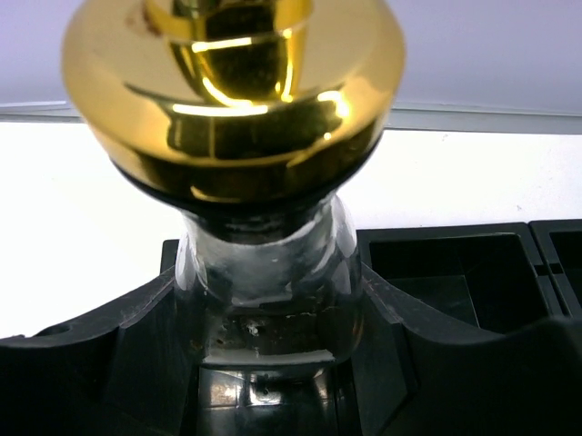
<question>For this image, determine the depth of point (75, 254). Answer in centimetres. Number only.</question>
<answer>30.5</answer>
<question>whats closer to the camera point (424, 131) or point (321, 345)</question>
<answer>point (321, 345)</answer>
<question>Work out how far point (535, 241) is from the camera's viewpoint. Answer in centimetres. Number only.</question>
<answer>23.1</answer>
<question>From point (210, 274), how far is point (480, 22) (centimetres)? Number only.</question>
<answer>35.6</answer>
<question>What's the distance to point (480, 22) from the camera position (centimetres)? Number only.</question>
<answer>31.6</answer>
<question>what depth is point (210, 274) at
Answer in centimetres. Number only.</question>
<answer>8.8</answer>
